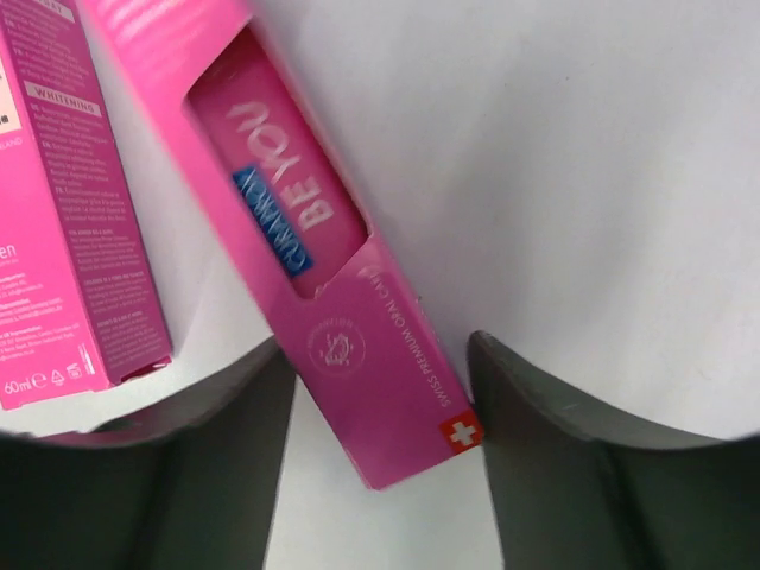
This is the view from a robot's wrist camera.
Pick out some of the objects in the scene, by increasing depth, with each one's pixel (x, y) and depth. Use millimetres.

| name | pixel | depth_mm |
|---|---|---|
| pink toothpaste box | [331, 291] | 116 |
| pink toothpaste box | [80, 310] | 126 |

